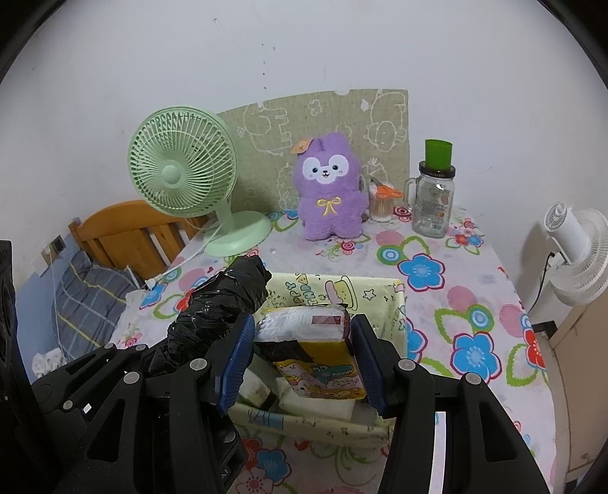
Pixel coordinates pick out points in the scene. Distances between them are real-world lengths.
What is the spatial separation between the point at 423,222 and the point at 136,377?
469 millimetres

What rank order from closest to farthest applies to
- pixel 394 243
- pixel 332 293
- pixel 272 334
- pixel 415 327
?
pixel 272 334 < pixel 332 293 < pixel 415 327 < pixel 394 243

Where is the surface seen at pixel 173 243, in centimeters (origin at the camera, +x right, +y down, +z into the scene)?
(-43.7, -5.8, 70.9)

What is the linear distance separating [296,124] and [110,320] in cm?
92.2

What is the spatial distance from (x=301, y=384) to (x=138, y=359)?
0.100m

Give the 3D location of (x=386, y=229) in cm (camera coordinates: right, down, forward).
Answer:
(17.5, -6.4, 46.4)

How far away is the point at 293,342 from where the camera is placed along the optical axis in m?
0.106

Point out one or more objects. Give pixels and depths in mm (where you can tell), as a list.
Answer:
- green desk fan (186, 182): 342 mm
- basket (397, 304): 204 mm
- white fan (574, 247)
- purple plush toy (329, 190): 425 mm
- floral tablecloth (475, 312): 270 mm
- yellow cartoon wrapper (312, 342): 103 mm

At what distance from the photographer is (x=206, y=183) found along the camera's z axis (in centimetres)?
35.2

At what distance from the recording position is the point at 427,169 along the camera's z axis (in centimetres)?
35.1

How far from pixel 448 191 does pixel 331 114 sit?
0.946 ft

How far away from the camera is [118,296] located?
2.395 ft

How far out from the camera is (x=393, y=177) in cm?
49.5

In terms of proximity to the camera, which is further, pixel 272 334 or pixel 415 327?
pixel 415 327

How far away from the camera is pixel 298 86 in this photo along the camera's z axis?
40.0 centimetres

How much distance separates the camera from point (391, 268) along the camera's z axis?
376 millimetres

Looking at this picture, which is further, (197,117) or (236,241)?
(236,241)

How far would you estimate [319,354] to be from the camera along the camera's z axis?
4.22 inches
